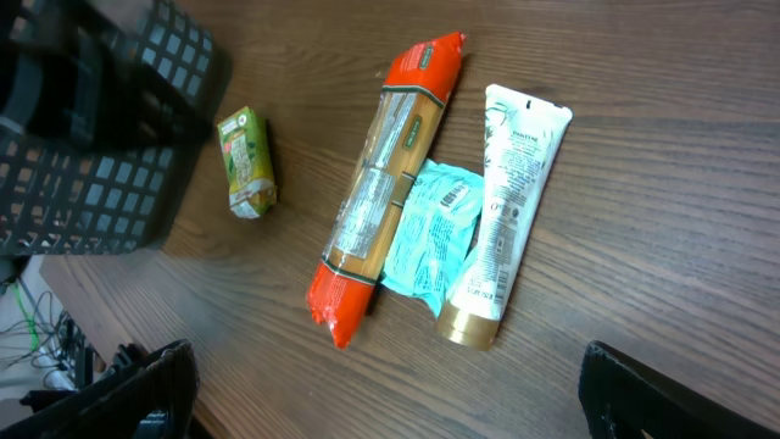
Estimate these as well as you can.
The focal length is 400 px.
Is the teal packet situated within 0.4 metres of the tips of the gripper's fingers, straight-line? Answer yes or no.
yes

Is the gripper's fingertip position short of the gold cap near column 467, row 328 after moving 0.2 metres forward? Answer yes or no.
no

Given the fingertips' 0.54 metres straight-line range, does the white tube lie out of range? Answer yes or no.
no

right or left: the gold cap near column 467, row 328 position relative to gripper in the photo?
right

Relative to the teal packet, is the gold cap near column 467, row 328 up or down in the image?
down

